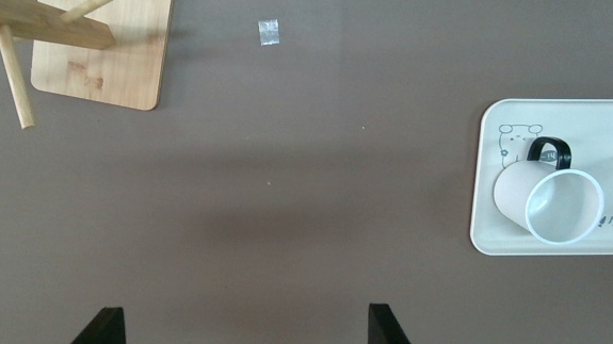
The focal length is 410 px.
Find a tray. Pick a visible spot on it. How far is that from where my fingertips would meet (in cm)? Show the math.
Where the fingertips would meet: at (249, 315), depth ~ 16.4 cm
Tray: at (512, 123), depth ~ 54.7 cm
Forward = object depth - fingertip depth = 54.7 - 16.4 = 38.3 cm
Right of the fingertips ~ 32.7 cm
Down from the fingertips ~ -11.1 cm
Straight-line distance = sqrt(forward**2 + right**2 + down**2) = sqrt(38.3**2 + 32.7**2 + (-11.1)**2) = 51.6 cm
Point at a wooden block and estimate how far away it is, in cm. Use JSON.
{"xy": [121, 75], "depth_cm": 52.0}
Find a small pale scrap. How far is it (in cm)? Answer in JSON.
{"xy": [268, 27], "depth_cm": 51.9}
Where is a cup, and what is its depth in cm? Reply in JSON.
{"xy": [557, 205], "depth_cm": 56.6}
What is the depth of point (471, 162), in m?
0.559
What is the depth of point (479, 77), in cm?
53.7
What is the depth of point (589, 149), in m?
0.559
